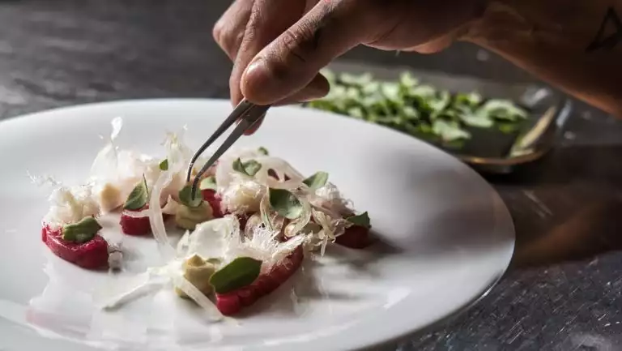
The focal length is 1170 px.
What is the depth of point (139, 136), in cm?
68.9
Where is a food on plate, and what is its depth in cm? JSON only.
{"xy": [215, 221], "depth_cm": 55.8}
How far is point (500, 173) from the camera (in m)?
0.702
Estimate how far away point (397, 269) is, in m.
0.558
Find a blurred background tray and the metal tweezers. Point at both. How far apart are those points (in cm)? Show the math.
Blurred background tray: at (491, 139), depth ~ 76.0 cm
Metal tweezers: at (244, 123), depth ~ 59.0 cm
Offset in the image plane ~ 15.0 cm
Depth offset = 76.0 - 59.0 = 17.0 cm
Straight-line distance = sqrt(offset in the image plane**2 + depth offset**2) = sqrt(15.0**2 + 17.0**2) = 22.7 cm
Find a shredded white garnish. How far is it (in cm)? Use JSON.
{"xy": [215, 230], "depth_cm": 55.5}
